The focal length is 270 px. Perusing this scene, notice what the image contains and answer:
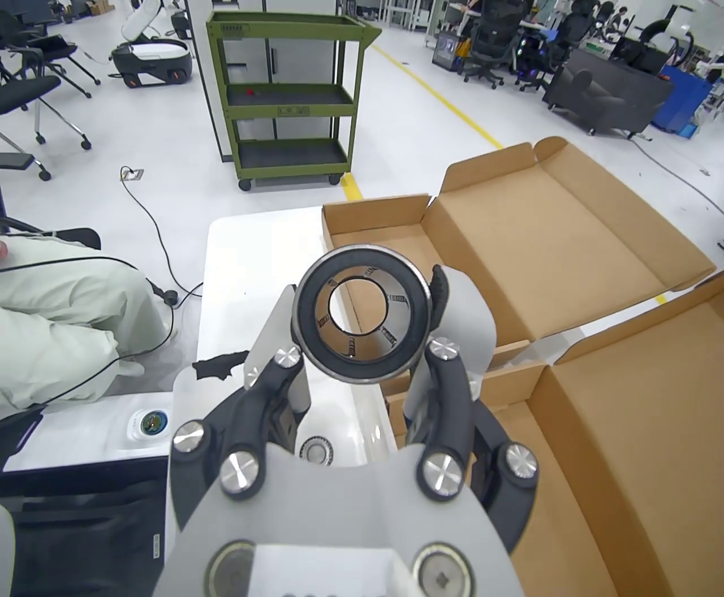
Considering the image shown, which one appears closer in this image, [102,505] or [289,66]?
[102,505]

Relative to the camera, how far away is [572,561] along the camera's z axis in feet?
0.806

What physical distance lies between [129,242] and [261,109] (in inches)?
34.43

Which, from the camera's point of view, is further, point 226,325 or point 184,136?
point 184,136

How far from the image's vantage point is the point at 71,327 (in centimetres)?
54.5

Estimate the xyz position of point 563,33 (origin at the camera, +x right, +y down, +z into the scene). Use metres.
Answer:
(2.090, -2.522, 2.341)

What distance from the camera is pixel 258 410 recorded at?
0.237 ft

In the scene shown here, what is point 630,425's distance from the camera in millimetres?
246

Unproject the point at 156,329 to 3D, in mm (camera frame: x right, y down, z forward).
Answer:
(-556, 116, 747)

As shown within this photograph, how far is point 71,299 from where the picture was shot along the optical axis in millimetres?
564

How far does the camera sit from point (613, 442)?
24.8cm

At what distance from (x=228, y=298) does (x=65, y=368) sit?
380 millimetres

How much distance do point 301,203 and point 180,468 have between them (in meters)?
1.515

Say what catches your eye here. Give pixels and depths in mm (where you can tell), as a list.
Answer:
- large round metal bearing (363,320)
- small bearing (315,451): 302 mm
- green cart (285,96): 1289 mm

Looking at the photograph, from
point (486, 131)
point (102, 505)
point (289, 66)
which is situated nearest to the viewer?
point (102, 505)

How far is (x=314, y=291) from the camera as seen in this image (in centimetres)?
9.7

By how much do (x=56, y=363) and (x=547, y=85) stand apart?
13.832ft

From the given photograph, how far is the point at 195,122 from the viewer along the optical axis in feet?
6.441
